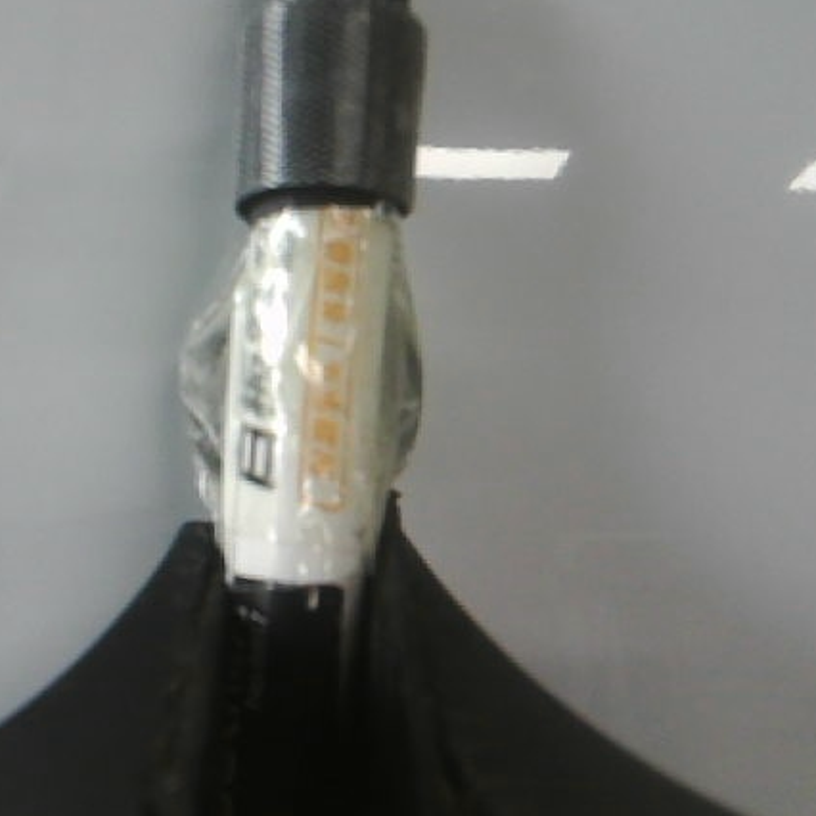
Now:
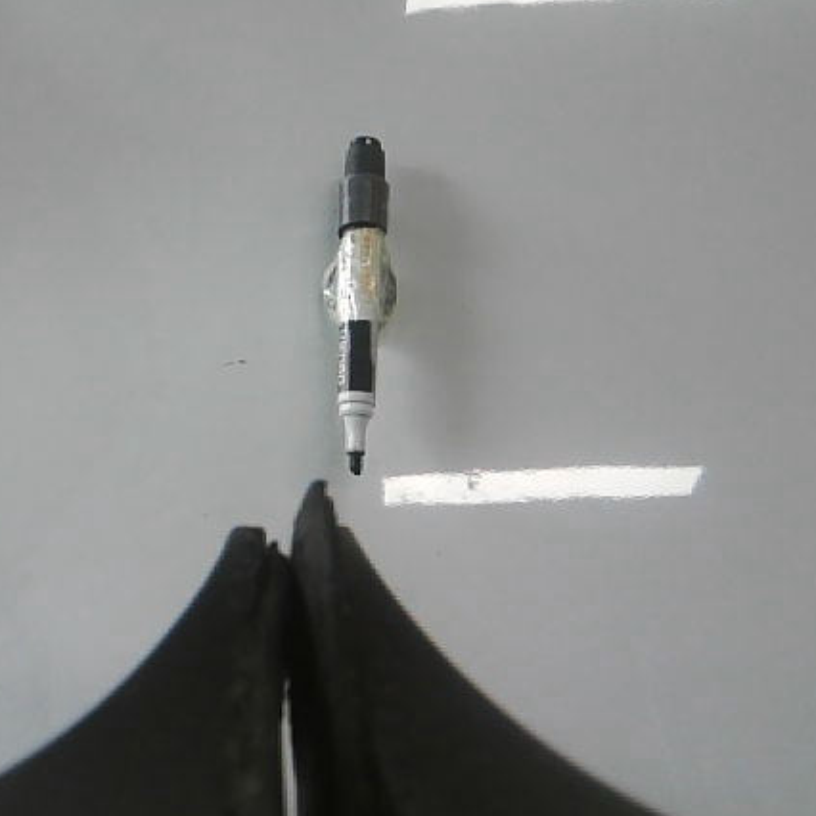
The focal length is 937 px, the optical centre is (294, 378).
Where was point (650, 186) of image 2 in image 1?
out of view
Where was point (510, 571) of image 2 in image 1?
out of view
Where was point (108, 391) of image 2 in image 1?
out of view
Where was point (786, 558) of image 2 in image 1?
out of view
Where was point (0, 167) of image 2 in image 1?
out of view
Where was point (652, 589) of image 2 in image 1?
out of view
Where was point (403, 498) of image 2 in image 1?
out of view
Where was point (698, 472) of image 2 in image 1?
out of view
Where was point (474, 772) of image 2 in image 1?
on the gripper
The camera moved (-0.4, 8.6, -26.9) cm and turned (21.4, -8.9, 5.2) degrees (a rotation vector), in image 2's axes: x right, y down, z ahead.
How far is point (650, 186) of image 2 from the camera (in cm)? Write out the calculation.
In image 1: out of view, so can't triangulate
Depth by eye ~ 39.2 cm
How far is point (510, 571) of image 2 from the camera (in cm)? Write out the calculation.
In image 1: out of view, so can't triangulate
Depth by eye ~ 36.1 cm
